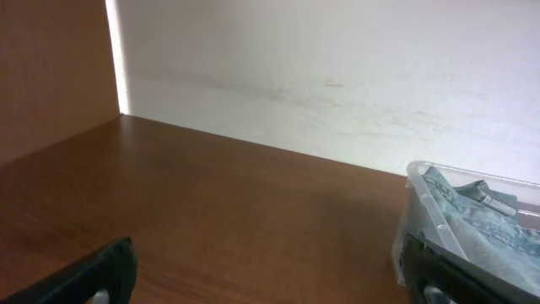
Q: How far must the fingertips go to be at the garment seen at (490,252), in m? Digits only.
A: 0.236
